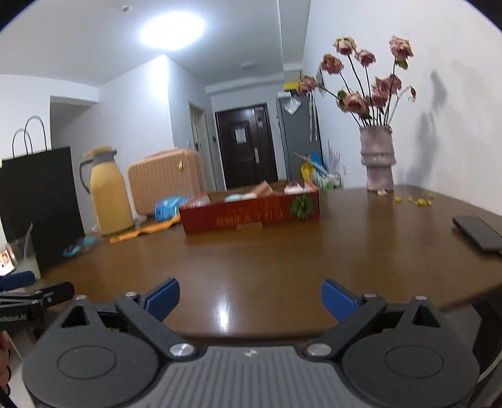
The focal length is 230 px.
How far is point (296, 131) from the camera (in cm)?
304.3
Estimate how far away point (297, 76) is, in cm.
330.7
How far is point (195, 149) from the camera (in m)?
3.681
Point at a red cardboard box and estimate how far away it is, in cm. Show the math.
Pixel: (279, 207)
Endpoints: (180, 213), (318, 198)
Span in pixels = √((318 - 180)² + (213 - 198)²) = 139 px
Actual span ≈ 32.6 cm
Distance from the camera = focal length · actual span / span in pixels = 230 · 32.6 / 139 = 53.9 cm
